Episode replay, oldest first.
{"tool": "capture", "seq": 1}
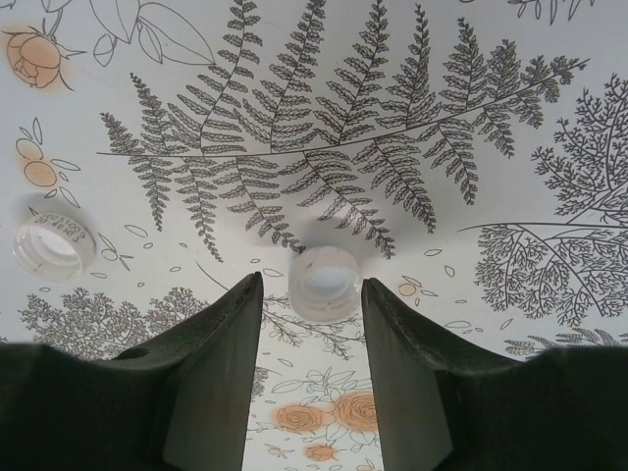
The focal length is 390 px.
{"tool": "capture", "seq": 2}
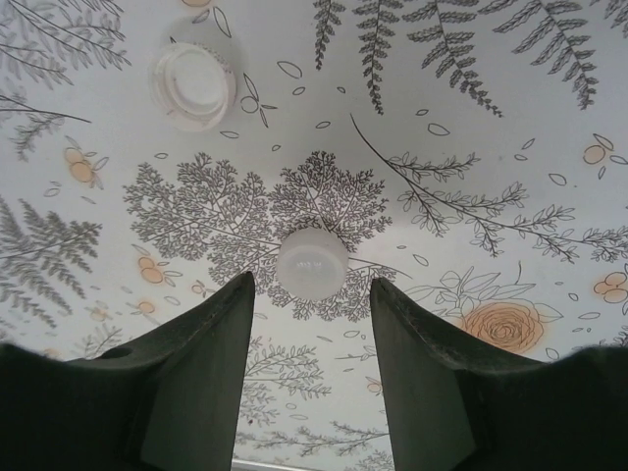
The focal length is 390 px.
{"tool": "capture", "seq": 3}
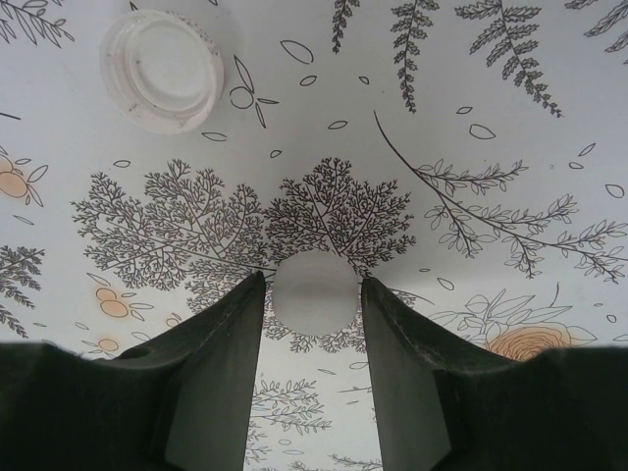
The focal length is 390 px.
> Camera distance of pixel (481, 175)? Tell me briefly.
Maybe 12.4 cm.
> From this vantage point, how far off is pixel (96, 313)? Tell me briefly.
Its depth is about 16.2 cm.
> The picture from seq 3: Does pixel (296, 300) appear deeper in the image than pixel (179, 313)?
no
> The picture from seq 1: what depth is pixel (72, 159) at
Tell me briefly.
I'd estimate 14.6 cm.
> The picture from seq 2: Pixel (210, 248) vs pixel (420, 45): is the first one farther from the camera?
yes
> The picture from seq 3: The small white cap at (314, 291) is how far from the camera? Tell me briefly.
Roughly 13.7 cm.
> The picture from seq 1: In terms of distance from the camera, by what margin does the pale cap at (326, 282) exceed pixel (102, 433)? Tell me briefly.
by 11.3 cm
